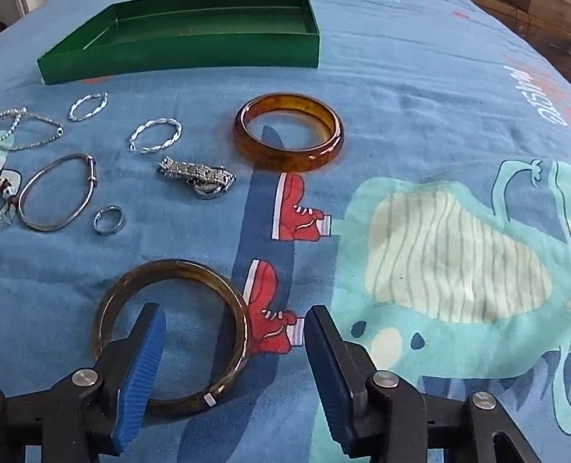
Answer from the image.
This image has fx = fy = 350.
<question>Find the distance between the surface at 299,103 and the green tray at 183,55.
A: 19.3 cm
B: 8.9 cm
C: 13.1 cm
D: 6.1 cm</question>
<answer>C: 13.1 cm</answer>
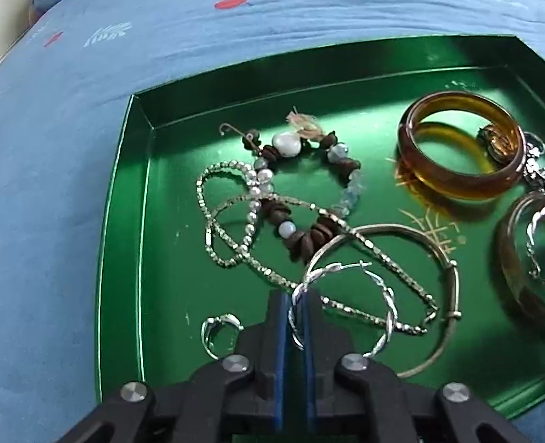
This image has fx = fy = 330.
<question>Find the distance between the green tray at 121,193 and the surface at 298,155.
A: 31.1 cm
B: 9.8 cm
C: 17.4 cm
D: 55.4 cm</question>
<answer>B: 9.8 cm</answer>
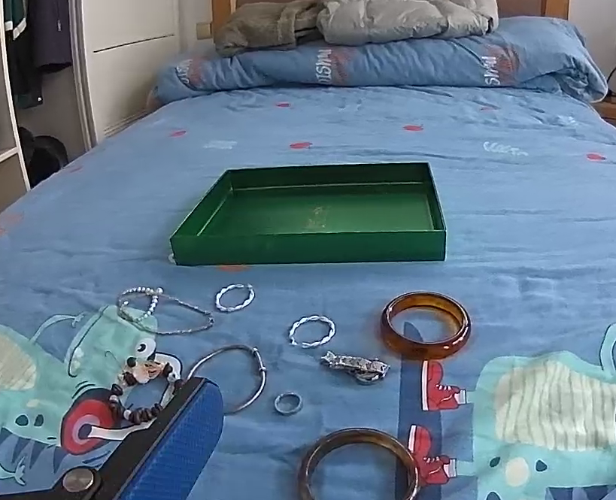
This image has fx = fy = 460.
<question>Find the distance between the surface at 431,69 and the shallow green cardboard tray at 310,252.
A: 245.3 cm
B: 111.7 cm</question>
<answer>B: 111.7 cm</answer>
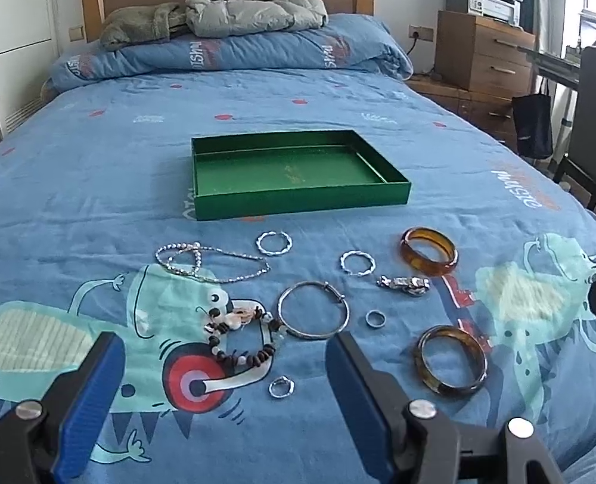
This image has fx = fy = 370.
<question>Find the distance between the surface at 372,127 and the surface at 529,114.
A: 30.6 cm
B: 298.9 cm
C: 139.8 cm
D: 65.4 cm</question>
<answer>C: 139.8 cm</answer>
